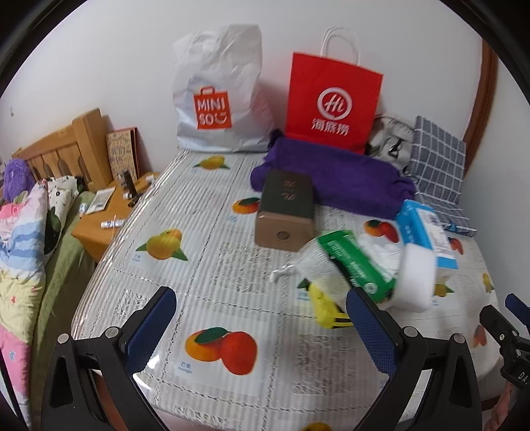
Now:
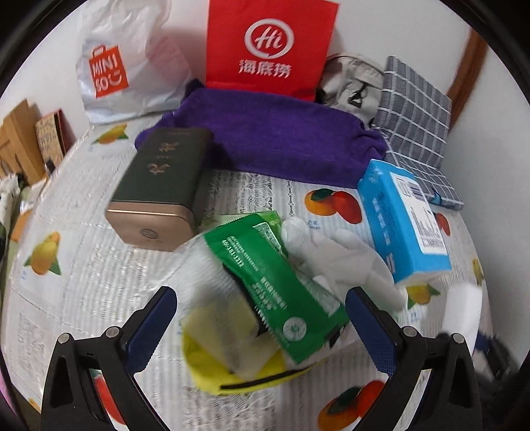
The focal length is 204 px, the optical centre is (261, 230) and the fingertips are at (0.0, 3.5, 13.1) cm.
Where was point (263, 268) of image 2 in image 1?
[352, 257]
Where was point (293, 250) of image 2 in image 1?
[364, 251]
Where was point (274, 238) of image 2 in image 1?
[355, 243]
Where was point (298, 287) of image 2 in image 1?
[371, 268]
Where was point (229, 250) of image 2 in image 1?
[332, 247]
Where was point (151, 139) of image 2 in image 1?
[273, 176]
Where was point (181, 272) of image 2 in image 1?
[309, 257]
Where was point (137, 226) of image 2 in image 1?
[277, 229]
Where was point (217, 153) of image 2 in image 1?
[311, 191]
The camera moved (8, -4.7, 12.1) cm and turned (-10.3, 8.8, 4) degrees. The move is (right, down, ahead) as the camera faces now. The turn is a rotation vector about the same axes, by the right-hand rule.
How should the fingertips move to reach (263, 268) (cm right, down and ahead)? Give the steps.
Match in image 1: (352, 257)
Lens distortion: too large to triangulate
Estimated depth: about 14.9 cm
Right of the camera = (x - centre x) * depth / focal length = (263 - 261) * 14.9 / 204 = 0.1 cm
Down from the camera = (y - centre y) * depth / focal length = (268 - 230) * 14.9 / 204 = 2.8 cm
From the fingertips = (right, down, depth) - fingertips = (0.1, 2.8, 14.9) - (0.0, 3.5, 13.1) = (0.1, -0.7, 1.8) cm
Between the fingers? no
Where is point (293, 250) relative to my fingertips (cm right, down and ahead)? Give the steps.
Match in image 1: (364, 251)
Lens distortion: small
With the camera's turn undone = (364, 251) rotated by (10.3, -8.8, -4) degrees = (327, 208)
Parallax in y = 208 - 250 = -42 px
Pixels from centre = 208 - 230 = -22 px
Depth = (focal length * move down - pixels from centre * move ahead) / parallax = (204 * (-4.7) - (-22) * 12.1) / (-42) = (-958.8 - (-266.2)) / (-42) = -692.6 / (-42) = 16.5 cm
Right of the camera = (x - centre x) * depth / focal length = (293 - 261) * 16.5 / 204 = 2.6 cm
Down from the camera = (y - centre y) * depth / focal length = (250 - 230) * 16.5 / 204 = 1.6 cm
From the fingertips = (right, down, depth) - fingertips = (2.6, 1.6, 16.5) - (0.0, 3.5, 13.1) = (2.6, -1.9, 3.4) cm
Between the fingers? no
